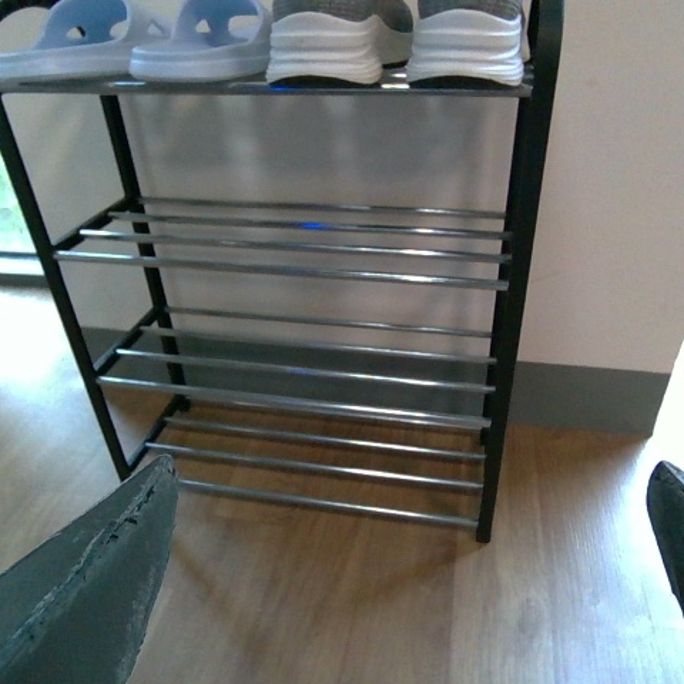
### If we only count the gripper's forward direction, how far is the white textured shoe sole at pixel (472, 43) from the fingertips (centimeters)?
39.1

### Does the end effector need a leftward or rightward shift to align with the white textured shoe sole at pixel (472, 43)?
right

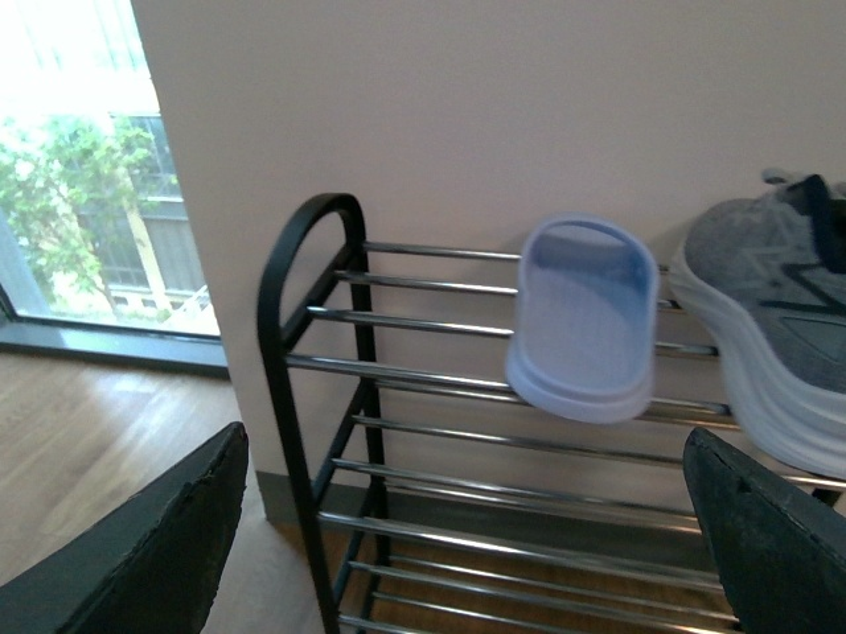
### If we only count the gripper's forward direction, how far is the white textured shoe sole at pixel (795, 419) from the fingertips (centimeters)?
13.5

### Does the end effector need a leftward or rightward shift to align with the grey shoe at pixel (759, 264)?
right

